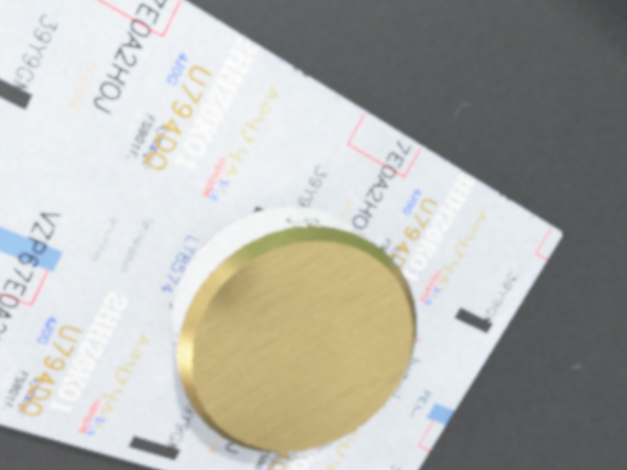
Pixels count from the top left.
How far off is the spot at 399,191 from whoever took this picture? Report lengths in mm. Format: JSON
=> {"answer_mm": 225}
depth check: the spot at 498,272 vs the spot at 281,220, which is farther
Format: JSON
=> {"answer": "spot at 498,272"}
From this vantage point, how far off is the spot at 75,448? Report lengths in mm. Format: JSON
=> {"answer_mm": 244}
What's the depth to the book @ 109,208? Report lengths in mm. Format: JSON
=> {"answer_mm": 195}
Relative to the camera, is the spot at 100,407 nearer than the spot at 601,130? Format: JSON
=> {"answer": true}
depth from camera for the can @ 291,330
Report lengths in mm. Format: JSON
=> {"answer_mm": 188}
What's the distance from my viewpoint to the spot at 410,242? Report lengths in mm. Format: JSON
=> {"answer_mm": 233}
